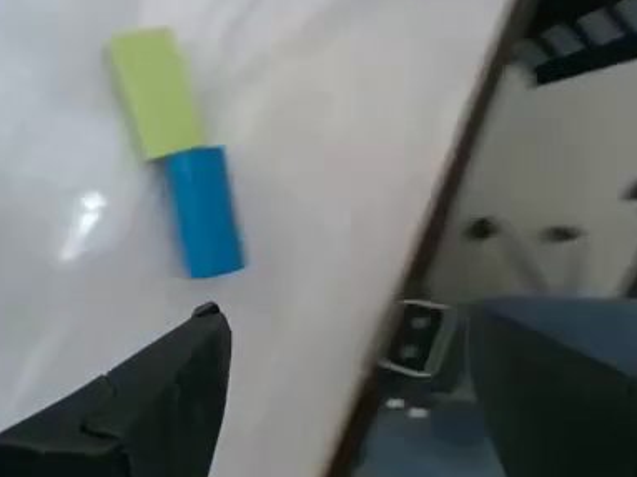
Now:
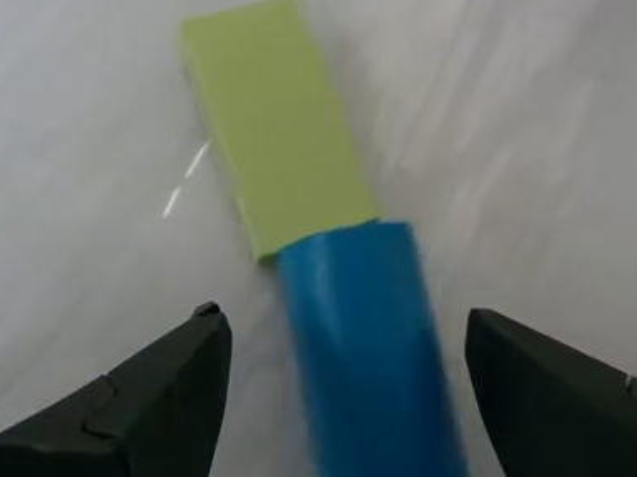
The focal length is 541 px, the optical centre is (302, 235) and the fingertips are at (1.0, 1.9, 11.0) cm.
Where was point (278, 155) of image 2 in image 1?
[158, 114]
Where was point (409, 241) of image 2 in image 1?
[219, 160]
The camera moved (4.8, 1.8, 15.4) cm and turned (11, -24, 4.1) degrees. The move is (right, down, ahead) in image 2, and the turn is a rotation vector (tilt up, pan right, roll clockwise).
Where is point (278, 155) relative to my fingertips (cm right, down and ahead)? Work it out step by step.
In image 1: (158, 114)
Lens distortion: small
Without the rotation = (158, 114) rotated by (-11, 24, -4.1) degrees = (385, 225)
Parallax in x = 385 − 278 = 107 px
Pixels from centre = 385 − 302 = 83 px
Depth = (focal length × move right − pixels from centre × move ahead) ÷ parallax = (541 × 4.8 − 83 × 15.4) ÷ 107 = (2596.8 − 1278.2) ÷ 107 = 1318.6 ÷ 107 = 12.3 cm
Right of the camera = (x − centre x) × depth ÷ focal length = (278 − 302) × 12.3 ÷ 541 = -0.5 cm
Down from the camera = (y − centre y) × depth ÷ focal length = (155 − 235) × 12.3 ÷ 541 = -1.8 cm
Offset = (right, down, depth) − fingertips = (-0.5, -1.8, 12.3) − (1.0, 1.9, 11.0) = (-1.5, -3.7, 1.3) cm
Between the fingers? no
